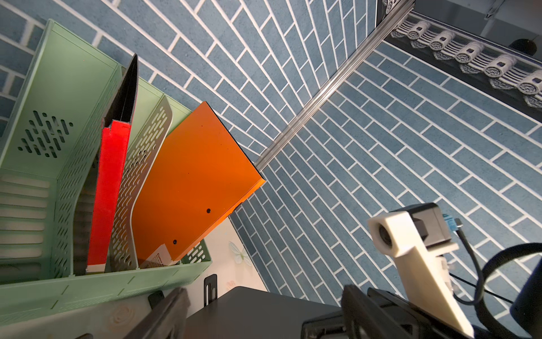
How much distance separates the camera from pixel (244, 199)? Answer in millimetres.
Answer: about 333 millimetres
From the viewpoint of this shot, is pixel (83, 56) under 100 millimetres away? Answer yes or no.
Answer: no
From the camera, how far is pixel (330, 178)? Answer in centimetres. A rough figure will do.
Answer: about 66 centimetres
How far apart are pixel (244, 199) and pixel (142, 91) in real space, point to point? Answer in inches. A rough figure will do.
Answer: about 11 inches
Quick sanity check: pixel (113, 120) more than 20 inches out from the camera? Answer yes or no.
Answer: no
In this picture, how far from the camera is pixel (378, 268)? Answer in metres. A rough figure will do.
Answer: about 0.56 metres
